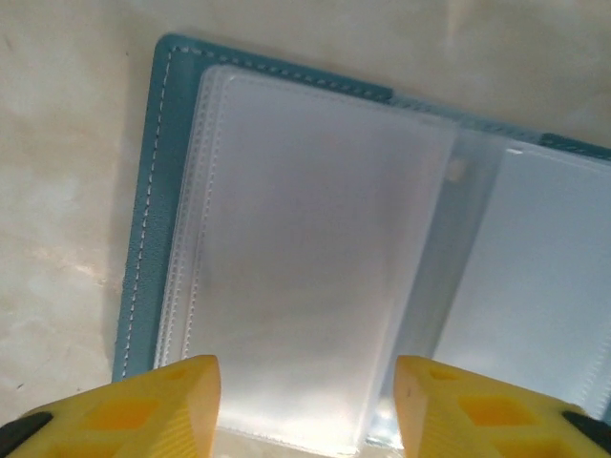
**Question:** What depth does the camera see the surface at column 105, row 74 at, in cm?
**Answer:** That's 9.4 cm.

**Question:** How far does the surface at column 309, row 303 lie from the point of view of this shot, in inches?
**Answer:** Estimated at 4.3 in.

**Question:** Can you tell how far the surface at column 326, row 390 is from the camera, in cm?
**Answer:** I'd say 11.6 cm.

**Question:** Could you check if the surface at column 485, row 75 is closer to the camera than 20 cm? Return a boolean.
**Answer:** true

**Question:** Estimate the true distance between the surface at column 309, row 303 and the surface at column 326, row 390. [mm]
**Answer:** Best guess: 29 mm.

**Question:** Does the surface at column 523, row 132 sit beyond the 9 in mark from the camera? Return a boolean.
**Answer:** false

